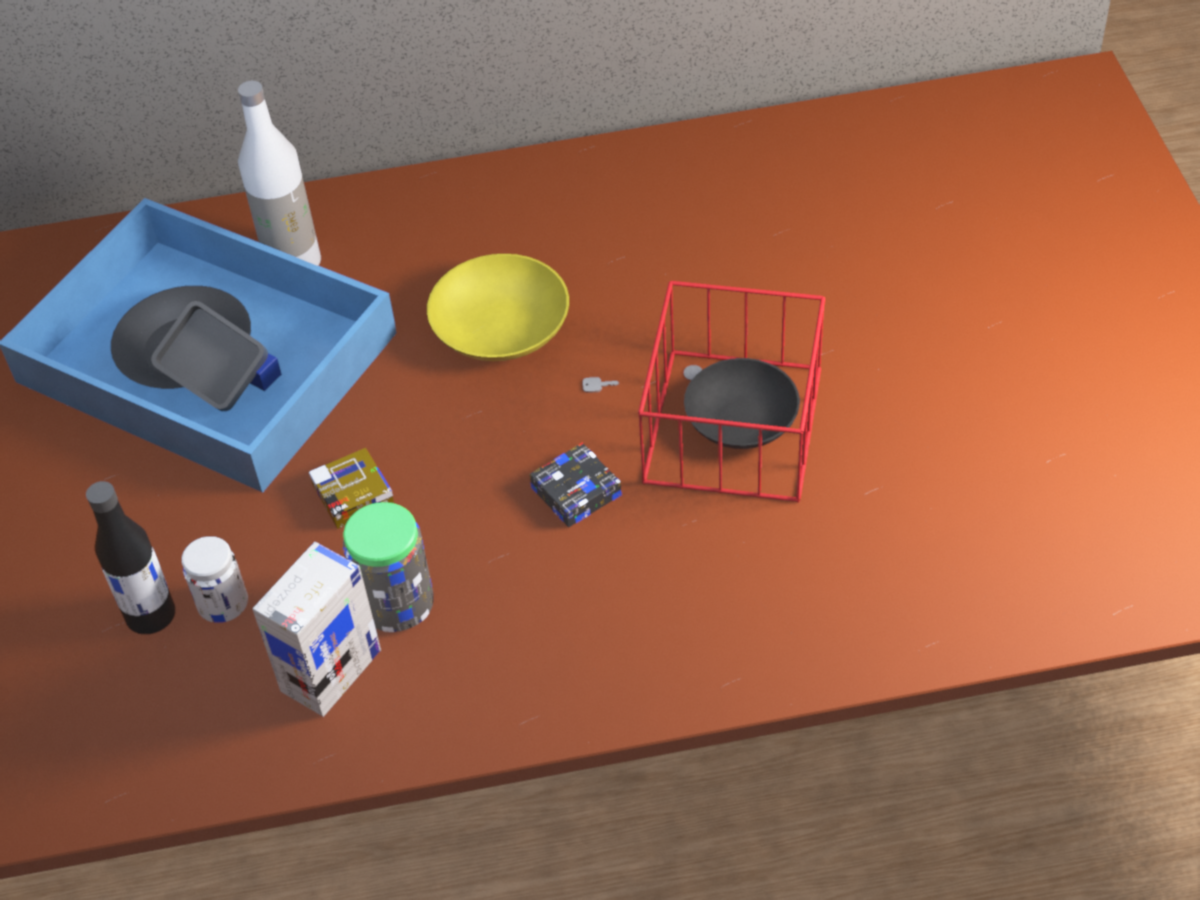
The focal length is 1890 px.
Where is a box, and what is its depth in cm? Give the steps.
Location: (350, 486)
Edges: (322, 501), (381, 474)
Size in the image = sqrt((381 - 322)**2 + (501 - 474)**2) = 65 px
Real size ~ 7.9 cm
Depth = focal length * real size / size in the image = 1890 * 7.9 / 65 = 229.7 cm
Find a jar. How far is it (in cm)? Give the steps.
Location: (214, 579)
Edges: (200, 538), (228, 620)
Size in the image = sqrt((228 - 200)**2 + (620 - 538)**2) = 87 px
Real size ~ 10.5 cm
Depth = focal length * real size / size in the image = 1890 * 10.5 / 87 = 228.1 cm
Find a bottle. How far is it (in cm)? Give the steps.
Location: (129, 564)
Edges: (102, 567), (151, 547)
Size in the image = sqrt((151 - 102)**2 + (567 - 547)**2) = 53 px
Real size ~ 5.8 cm
Depth = focal length * real size / size in the image = 1890 * 5.8 / 53 = 206.8 cm
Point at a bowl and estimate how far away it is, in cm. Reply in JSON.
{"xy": [742, 401], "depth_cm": 237.8}
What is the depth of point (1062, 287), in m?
2.480
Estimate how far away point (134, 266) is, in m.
2.591
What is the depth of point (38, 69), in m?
2.531
